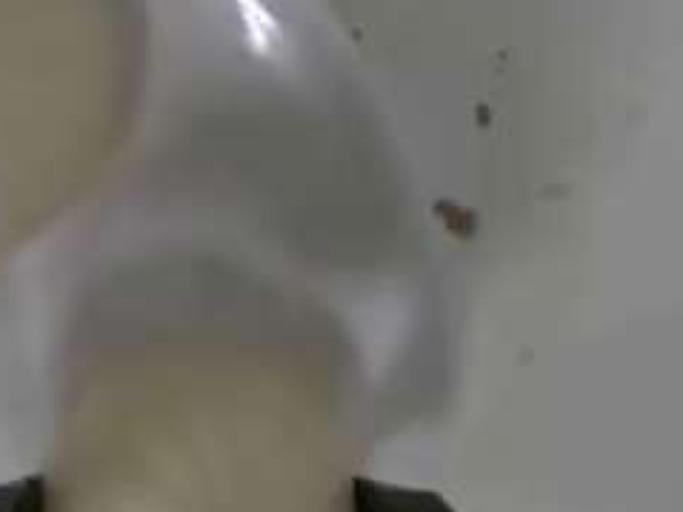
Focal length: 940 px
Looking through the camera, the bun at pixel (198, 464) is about 22.9cm away.
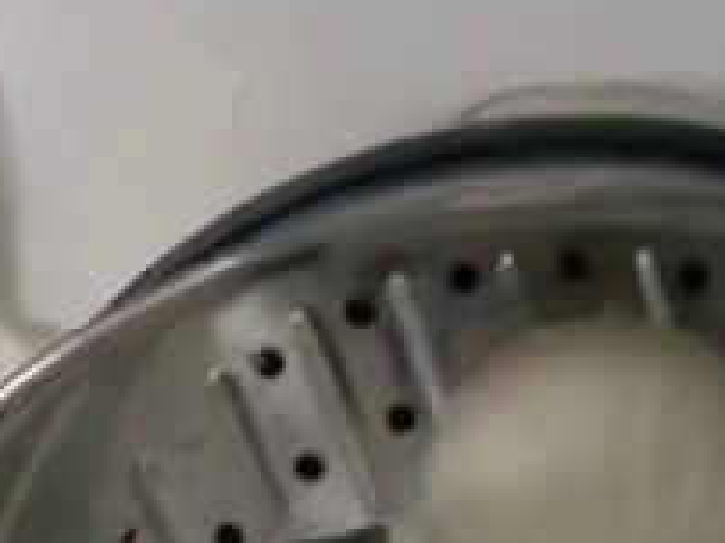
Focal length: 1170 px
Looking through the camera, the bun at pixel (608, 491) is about 21.0cm away.
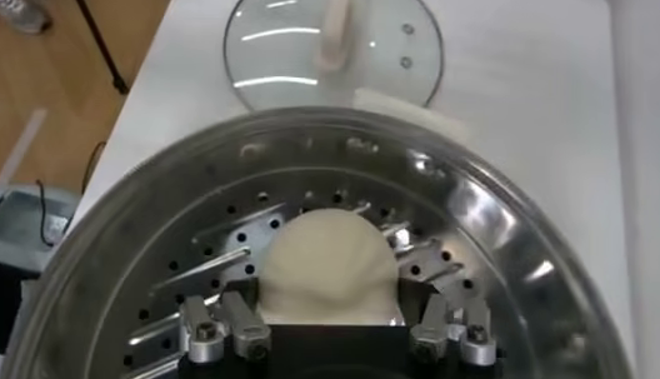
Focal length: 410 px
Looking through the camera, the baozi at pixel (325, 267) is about 22.2cm away.
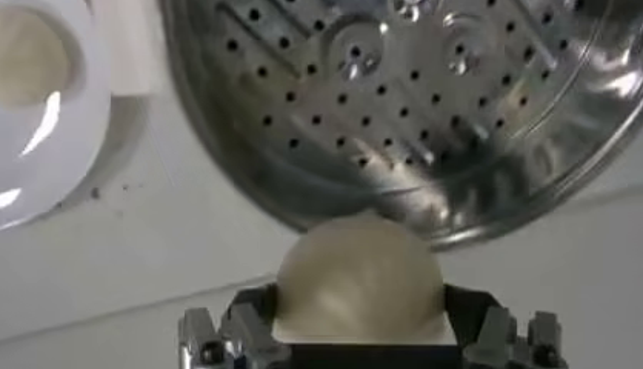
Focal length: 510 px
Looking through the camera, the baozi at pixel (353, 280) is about 22.3cm away.
